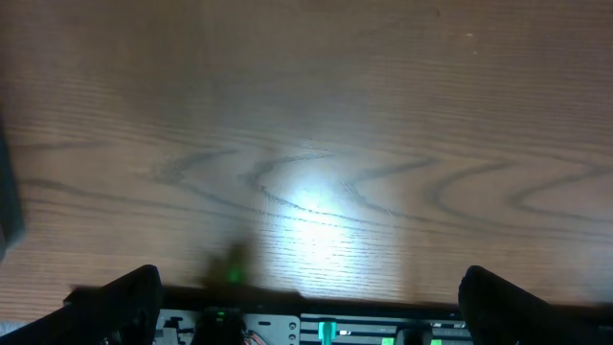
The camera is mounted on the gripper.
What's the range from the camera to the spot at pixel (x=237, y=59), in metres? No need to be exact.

Roughly 0.31 m from the viewpoint.

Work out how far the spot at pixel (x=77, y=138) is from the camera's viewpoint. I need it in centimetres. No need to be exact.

33 cm from the camera.

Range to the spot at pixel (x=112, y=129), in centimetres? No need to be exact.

Estimated at 33 cm.

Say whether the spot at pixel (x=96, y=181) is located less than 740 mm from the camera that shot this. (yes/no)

yes

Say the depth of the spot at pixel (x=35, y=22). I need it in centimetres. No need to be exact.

Around 29 cm.

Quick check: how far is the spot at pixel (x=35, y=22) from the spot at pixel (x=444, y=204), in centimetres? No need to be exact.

Somewhere around 46 cm.

